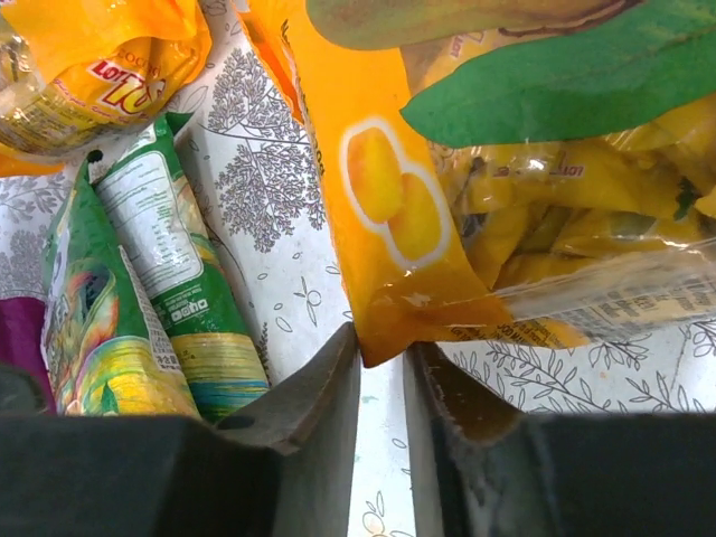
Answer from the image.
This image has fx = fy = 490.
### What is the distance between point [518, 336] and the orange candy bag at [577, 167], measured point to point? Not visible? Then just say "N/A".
4.2 cm

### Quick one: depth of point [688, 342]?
12.9 cm

